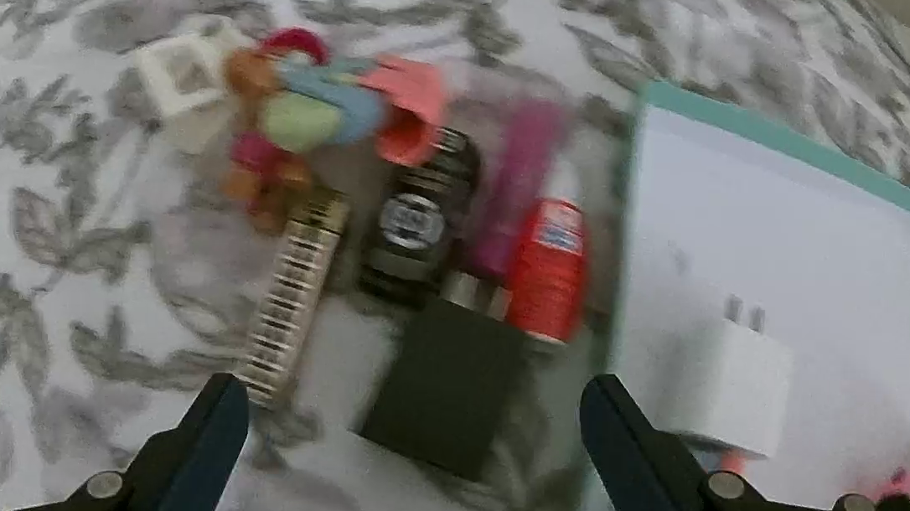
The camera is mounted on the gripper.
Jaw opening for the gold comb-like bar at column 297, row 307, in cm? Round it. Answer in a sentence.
In reality, the gold comb-like bar at column 297, row 307 is 2 centimetres wide.
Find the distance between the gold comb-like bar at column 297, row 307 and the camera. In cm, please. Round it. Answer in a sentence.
In this image, the depth of the gold comb-like bar at column 297, row 307 is roughly 17 centimetres.
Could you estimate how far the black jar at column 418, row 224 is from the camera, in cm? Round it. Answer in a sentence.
The distance from the camera to the black jar at column 418, row 224 is 17 centimetres.
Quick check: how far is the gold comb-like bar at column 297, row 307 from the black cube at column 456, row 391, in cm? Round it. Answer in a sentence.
The actual distance between the gold comb-like bar at column 297, row 307 and the black cube at column 456, row 391 is close to 6 centimetres.
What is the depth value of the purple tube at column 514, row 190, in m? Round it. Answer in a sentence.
The purple tube at column 514, row 190 sits 0.19 metres from the camera.
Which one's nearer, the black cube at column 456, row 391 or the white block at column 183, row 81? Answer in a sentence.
Of the black cube at column 456, row 391 and the white block at column 183, row 81, nearest the camera position is the black cube.
